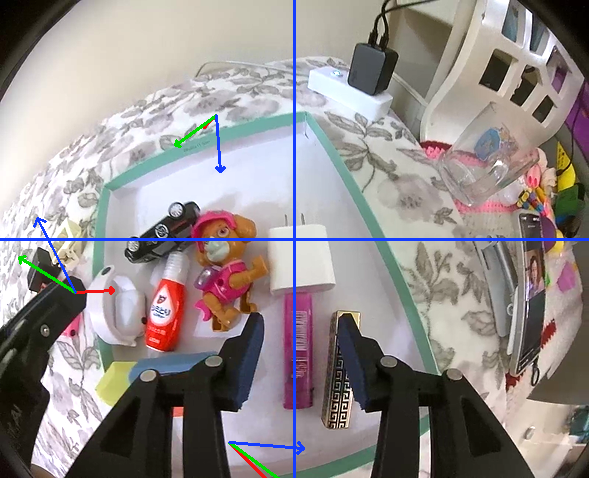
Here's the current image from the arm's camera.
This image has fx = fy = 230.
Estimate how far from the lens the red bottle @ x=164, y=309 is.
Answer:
13.6 centimeters
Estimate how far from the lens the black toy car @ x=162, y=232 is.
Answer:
14.6 centimeters
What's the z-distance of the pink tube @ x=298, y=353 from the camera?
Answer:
13.8 centimeters
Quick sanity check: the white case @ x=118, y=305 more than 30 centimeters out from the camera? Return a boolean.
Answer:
false
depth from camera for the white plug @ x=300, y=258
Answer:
14.4 centimeters
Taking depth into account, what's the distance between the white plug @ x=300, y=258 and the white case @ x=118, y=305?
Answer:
13.8 centimeters
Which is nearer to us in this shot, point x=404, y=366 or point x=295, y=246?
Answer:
point x=404, y=366
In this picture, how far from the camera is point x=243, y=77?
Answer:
27.5 centimeters
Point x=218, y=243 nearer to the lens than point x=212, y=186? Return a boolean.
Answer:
true
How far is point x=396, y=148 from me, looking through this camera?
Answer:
22.3 centimeters
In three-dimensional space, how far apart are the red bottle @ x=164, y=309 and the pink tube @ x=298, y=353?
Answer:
9.8 centimeters
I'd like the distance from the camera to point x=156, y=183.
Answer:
19.6 centimeters
